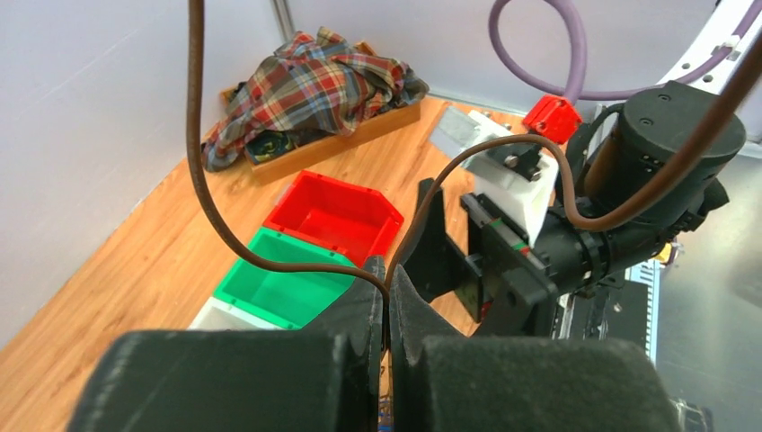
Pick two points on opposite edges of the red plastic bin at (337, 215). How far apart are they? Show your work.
True size ≈ 18.3 cm
Edge pixels: (285, 193), (392, 239)
Size in the image = √((392 − 285)² + (239 − 193)²) = 116 px
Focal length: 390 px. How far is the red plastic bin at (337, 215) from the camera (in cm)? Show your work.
Distance from the camera = focal length × true size ÷ size in the image = 390 × 18.3 ÷ 116 = 61.5 cm
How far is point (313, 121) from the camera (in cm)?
67.4
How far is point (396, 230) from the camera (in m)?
0.617
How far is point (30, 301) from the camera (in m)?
0.594
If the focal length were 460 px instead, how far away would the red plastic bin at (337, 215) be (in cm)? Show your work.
Distance from the camera = focal length × true size ÷ size in the image = 460 × 18.3 ÷ 116 = 72.6 cm
